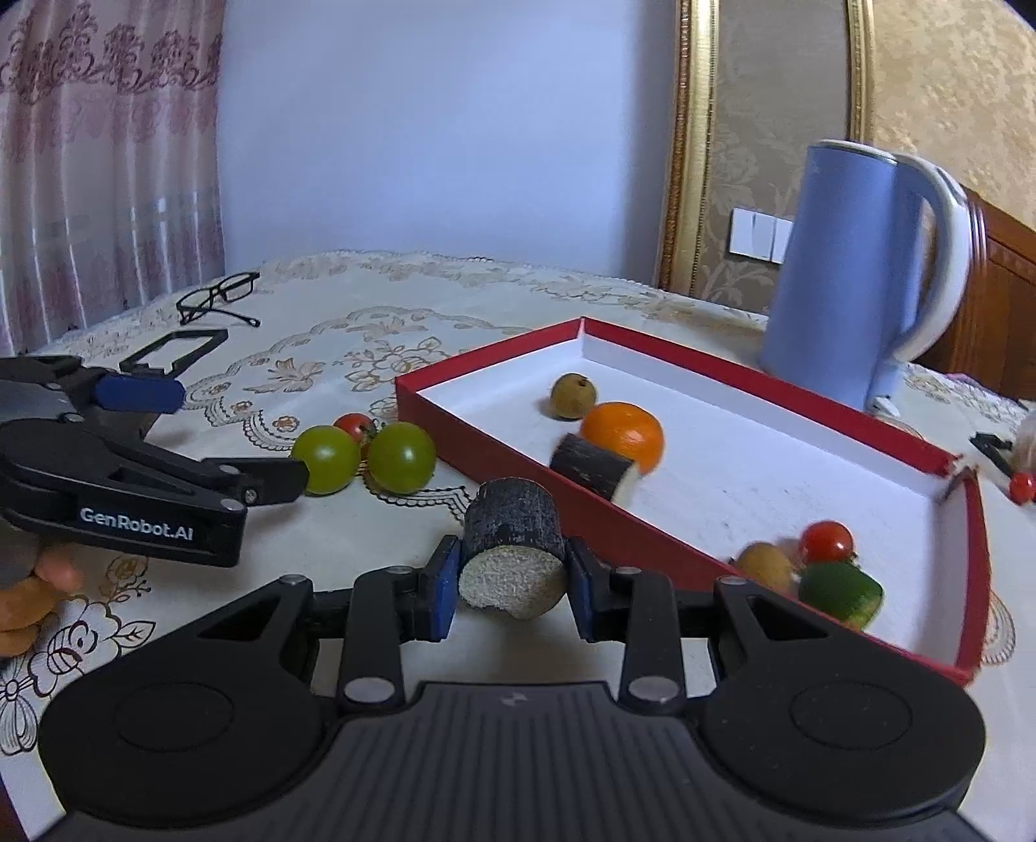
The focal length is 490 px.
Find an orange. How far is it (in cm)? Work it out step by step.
Pixel: (620, 428)
Edges: (590, 409), (662, 453)
Span in the image = √((662 − 590)² + (453 − 409)²) = 84 px
Real span ≈ 4.3 cm
Depth = focal length × real span ÷ span in the image = 490 × 4.3 ÷ 84 = 25.1 cm
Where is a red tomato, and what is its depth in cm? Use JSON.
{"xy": [825, 542], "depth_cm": 17.8}
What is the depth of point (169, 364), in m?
0.374
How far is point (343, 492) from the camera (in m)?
0.234
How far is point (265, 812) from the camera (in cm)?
3.3
